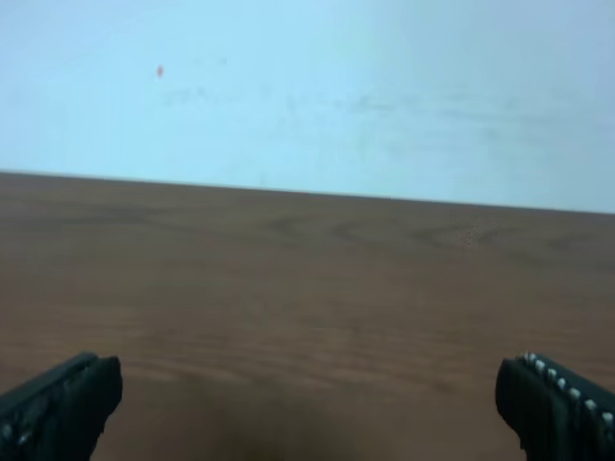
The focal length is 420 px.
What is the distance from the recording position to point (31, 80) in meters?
0.560

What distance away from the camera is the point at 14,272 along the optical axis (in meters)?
0.453

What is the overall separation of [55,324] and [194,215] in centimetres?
22.5

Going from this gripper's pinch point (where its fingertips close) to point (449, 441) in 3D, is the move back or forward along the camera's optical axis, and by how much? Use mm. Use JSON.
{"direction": "forward", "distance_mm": 232}

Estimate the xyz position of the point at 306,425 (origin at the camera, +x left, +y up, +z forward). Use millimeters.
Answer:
(1, -155, 330)

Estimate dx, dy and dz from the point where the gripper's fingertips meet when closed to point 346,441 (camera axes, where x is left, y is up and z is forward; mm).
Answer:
(-30, -130, 226)

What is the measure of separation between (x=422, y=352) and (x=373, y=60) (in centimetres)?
37.3

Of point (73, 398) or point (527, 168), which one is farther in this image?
point (527, 168)

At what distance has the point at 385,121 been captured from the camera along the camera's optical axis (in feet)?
1.937

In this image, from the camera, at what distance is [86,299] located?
0.426 metres

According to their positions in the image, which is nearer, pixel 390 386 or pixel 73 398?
pixel 73 398

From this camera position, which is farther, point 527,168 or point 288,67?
point 527,168

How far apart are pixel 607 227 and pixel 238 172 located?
0.576m

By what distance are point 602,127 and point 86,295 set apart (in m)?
0.715

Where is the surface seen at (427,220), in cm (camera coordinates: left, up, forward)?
(-17.5, 1.4, 60.8)

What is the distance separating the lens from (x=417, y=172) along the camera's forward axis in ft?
2.082

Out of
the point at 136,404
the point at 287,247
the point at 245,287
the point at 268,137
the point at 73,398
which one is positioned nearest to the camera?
the point at 73,398

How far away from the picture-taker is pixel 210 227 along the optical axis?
0.553 meters

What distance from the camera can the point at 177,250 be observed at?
0.507 metres

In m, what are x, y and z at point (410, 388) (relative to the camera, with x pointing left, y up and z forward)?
(-0.091, -0.140, 0.366)

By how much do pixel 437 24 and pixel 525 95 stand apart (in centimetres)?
16.4

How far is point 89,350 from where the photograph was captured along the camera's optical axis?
14.76 inches

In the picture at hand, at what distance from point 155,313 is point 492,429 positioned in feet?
1.067

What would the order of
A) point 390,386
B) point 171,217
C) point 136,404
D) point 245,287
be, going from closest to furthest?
point 136,404 < point 390,386 < point 245,287 < point 171,217

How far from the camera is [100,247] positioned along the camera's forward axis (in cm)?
49.8

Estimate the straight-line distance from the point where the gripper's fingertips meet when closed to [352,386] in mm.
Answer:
291

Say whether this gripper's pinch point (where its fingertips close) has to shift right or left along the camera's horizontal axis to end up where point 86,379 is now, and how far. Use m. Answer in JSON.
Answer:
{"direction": "left", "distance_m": 0.047}
